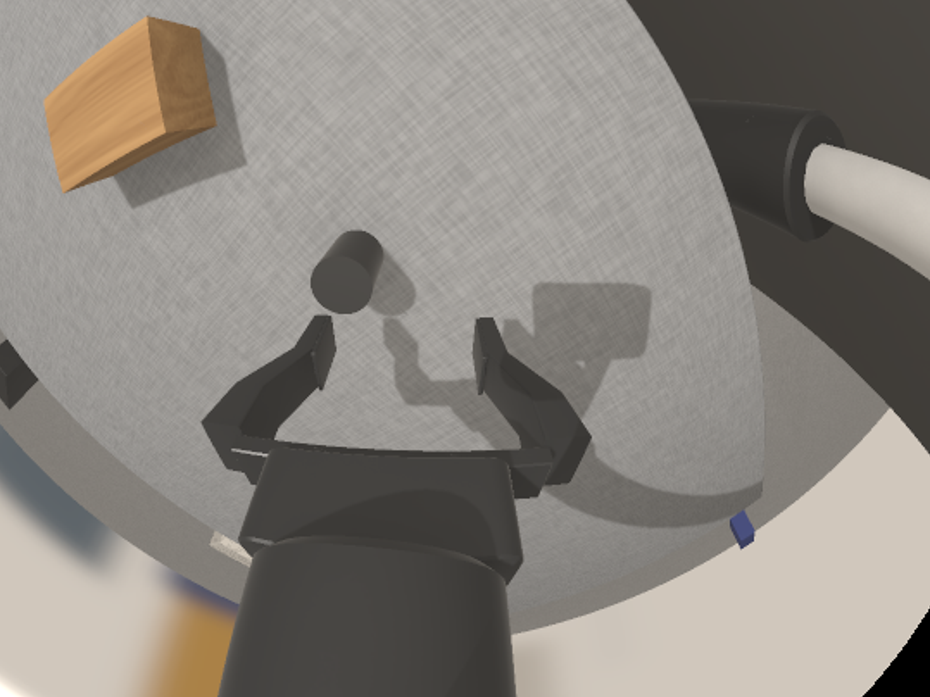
<question>Is the gripper's aim off the cylinder by no more than 20 millimetres?
A. No B. Yes</question>
<answer>A</answer>
<question>What is the remaining forward travel for the fingers to reach the cylinder?
A. 25 millimetres B. 12 millimetres</question>
<answer>B</answer>
<question>Would you need to slide right to line up with the block?
A. Yes B. No</question>
<answer>B</answer>
<question>Quick one: lateral offset from the jaws to the spot at 692,318?
A. 185 millimetres right B. 185 millimetres left</question>
<answer>A</answer>
<question>How far are you from the spot at 237,80? Measure from the fingertips.
A. 77 millimetres B. 149 millimetres C. 290 millimetres</question>
<answer>B</answer>
<question>How far away along the pointing direction is the block from the gripper fingertips?</question>
<answer>9 millimetres</answer>
<question>Is the spot at 289,332 further left than the gripper is?
A. Yes B. No</question>
<answer>A</answer>
